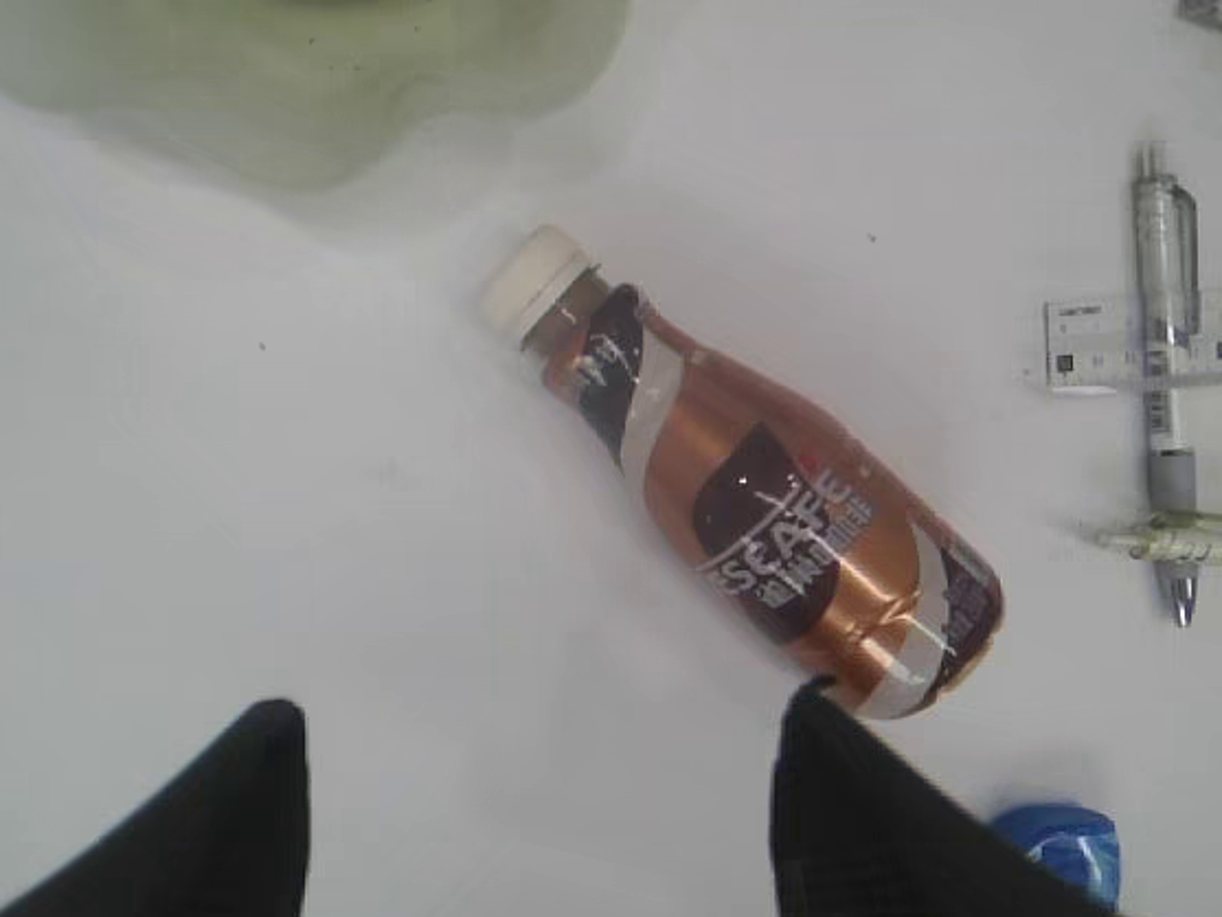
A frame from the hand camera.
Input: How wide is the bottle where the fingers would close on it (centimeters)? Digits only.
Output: 5.2
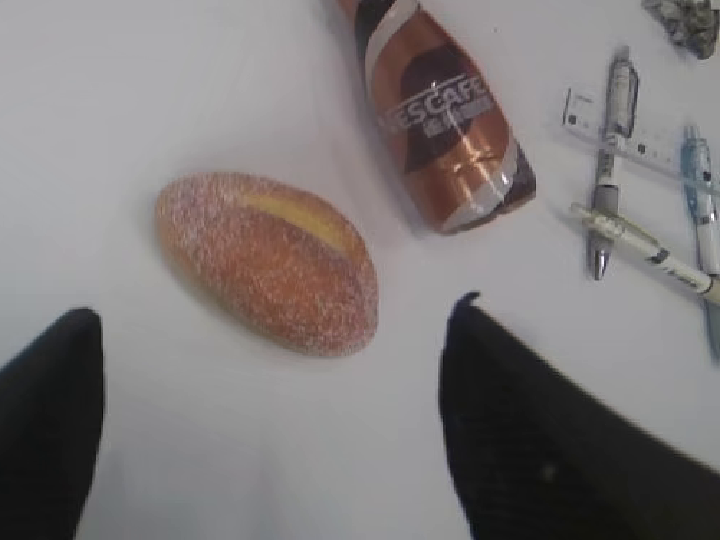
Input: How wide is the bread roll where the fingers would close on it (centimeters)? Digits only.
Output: 6.1
